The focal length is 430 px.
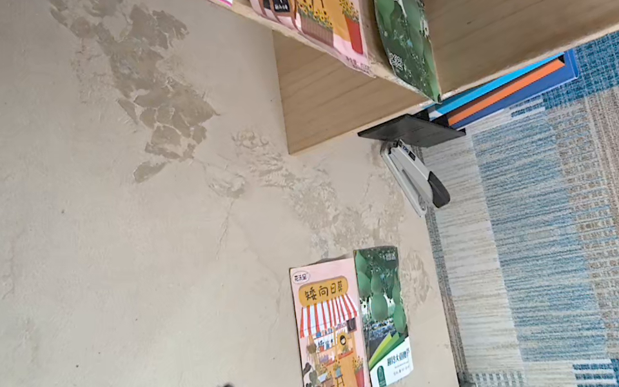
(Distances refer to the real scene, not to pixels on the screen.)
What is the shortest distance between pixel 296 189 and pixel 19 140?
280 millimetres

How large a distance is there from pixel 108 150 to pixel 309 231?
24.2cm

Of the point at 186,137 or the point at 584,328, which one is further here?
the point at 584,328

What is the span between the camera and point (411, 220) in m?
0.747

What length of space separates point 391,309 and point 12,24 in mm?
523

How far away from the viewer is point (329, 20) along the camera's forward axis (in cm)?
27.9

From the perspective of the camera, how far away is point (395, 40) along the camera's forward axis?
0.349m

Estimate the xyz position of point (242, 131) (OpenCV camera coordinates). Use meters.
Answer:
(-0.071, -0.067, 0.507)

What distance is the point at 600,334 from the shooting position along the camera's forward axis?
64.6 centimetres

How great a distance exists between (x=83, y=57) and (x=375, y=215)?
1.386ft

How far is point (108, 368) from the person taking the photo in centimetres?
35.9

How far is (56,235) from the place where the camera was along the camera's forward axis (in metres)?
0.354

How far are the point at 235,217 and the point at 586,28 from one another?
372 millimetres

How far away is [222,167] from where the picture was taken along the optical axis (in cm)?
47.5

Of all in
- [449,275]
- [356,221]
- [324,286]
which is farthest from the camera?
[449,275]

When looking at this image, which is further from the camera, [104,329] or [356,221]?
[356,221]

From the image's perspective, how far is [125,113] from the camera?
1.347 feet

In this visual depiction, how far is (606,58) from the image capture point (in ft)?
2.072

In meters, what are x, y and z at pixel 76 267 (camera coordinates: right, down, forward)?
(-0.168, 0.050, 0.359)

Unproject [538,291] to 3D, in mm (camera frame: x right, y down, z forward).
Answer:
(403, 161, 712)

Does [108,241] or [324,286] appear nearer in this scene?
[108,241]

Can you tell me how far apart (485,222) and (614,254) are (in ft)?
0.719

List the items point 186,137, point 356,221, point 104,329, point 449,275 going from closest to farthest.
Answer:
1. point 104,329
2. point 186,137
3. point 356,221
4. point 449,275
